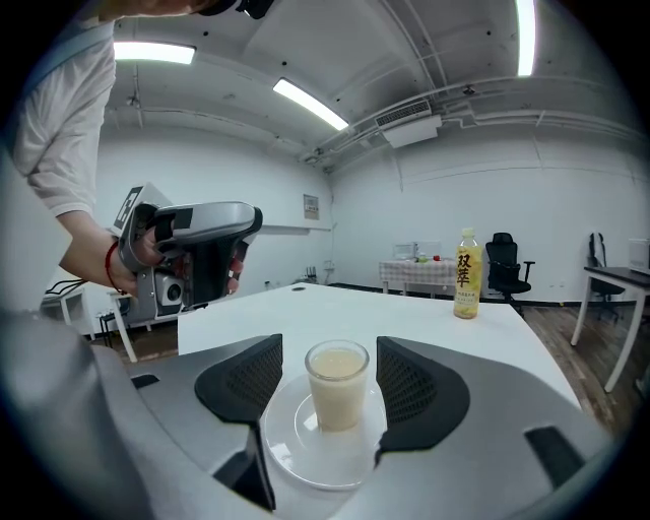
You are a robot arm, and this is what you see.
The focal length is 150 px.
- If I'm looking through this camera, how far away is pixel (282, 195)? Roughly is fine.
- 2.9m.
- distance pixel (188, 267) and pixel (285, 180)
Roughly is fine.
- 3.3m.
- What's the distance to pixel (327, 219) from the camera position? Roughly is fine.
- 3.8m.
- What's the z-distance of pixel (285, 180) from the camera? Roughly is fine.
- 2.9m.
- What is the depth separation between pixel (260, 189) and pixel (373, 272), the farther of the two? Roughly is fine.
- 0.8m.
- What depth does the camera see pixel (332, 284) at? Roughly is fine.
- 4.0m.
